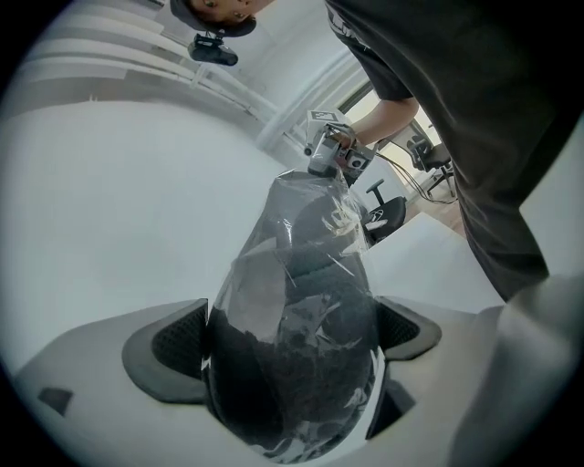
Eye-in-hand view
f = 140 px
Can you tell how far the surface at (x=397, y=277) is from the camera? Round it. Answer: 33 cm from the camera.
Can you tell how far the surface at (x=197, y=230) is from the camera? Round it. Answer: 41 cm from the camera.
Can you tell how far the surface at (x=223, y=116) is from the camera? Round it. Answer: 154 cm from the camera.
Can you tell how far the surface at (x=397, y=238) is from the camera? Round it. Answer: 43 cm from the camera.
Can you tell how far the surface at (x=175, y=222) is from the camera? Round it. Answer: 36 cm from the camera.
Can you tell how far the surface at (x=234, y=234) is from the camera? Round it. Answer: 51 cm from the camera.
